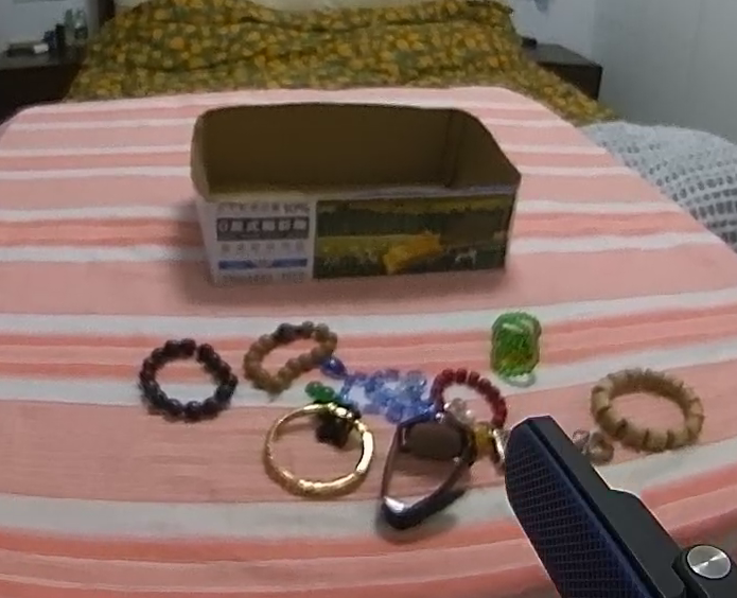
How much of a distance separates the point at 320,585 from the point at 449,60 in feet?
7.445

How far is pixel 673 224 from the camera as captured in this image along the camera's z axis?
718 mm

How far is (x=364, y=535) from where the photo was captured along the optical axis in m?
0.351

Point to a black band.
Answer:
(425, 471)

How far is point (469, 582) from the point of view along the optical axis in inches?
12.96

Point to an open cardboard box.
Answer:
(353, 192)

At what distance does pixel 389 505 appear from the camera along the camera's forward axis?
0.353 metres

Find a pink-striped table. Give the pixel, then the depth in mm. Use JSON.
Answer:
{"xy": [44, 275], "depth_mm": 524}

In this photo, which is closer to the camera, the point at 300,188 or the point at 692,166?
the point at 300,188

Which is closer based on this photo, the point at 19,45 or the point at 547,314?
the point at 547,314

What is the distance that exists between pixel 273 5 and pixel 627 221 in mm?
2053

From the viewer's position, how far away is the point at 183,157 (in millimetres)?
765

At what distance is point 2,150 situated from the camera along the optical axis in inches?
29.61

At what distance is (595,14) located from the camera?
2.959 m

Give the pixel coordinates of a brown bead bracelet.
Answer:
(290, 356)

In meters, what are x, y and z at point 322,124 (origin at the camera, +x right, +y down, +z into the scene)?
(-0.046, -0.186, 0.683)

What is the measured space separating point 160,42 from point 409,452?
210.2cm

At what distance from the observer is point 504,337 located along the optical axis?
508mm

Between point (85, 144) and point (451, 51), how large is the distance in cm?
185.3

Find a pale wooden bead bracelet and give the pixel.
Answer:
(645, 407)

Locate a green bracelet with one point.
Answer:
[515,344]

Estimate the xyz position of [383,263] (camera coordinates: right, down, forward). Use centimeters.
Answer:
(1.3, -3.1, 57.0)

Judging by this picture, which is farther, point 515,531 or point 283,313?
point 283,313
